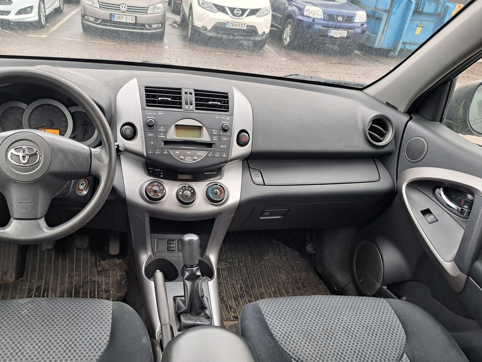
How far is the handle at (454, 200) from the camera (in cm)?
103.0
